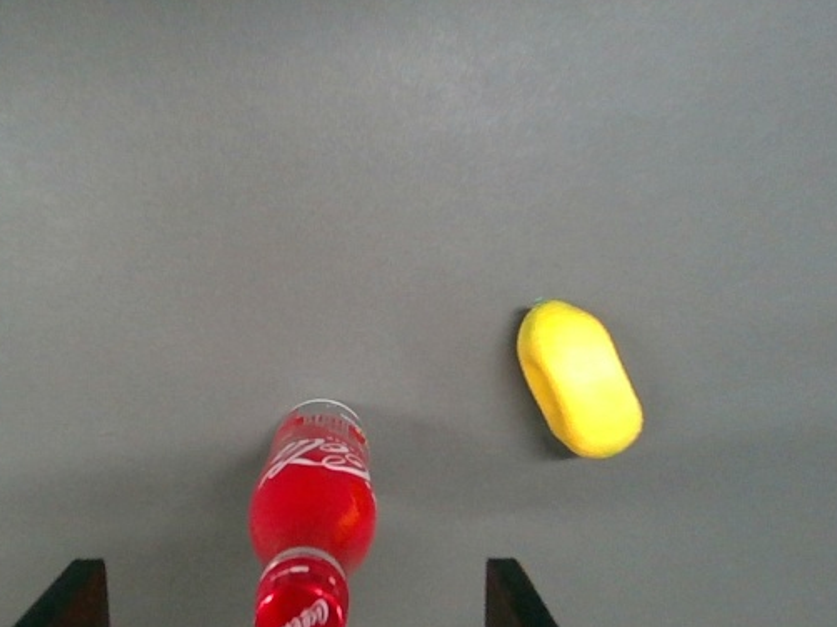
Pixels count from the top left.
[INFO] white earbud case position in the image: Not visible
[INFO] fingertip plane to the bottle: 2.6 in
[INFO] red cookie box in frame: No
